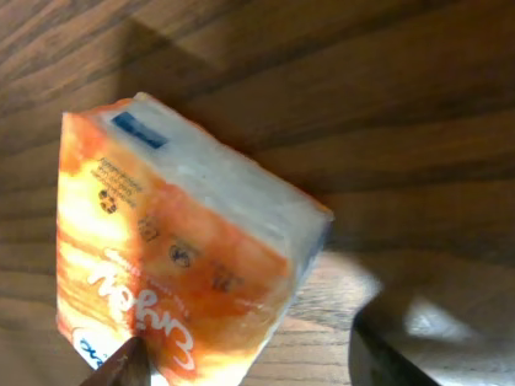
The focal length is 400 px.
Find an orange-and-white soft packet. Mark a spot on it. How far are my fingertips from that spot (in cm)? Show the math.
Where the fingertips would meet: at (240, 366), depth ≈ 9.5 cm
Orange-and-white soft packet: at (191, 234), depth ≈ 7.3 cm
Ahead = object depth − fingertip depth = 7.3 − 9.5 = -2.2 cm
Right of the fingertips ≈ -0.9 cm
Down from the fingertips ≈ -3.2 cm
Straight-line distance = √(ahead² + right² + down²) = √((-2.2)² + (-0.9)² + (-3.2)²) = 4.0 cm
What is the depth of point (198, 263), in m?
0.074
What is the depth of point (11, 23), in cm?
10.3
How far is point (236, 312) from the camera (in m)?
0.076
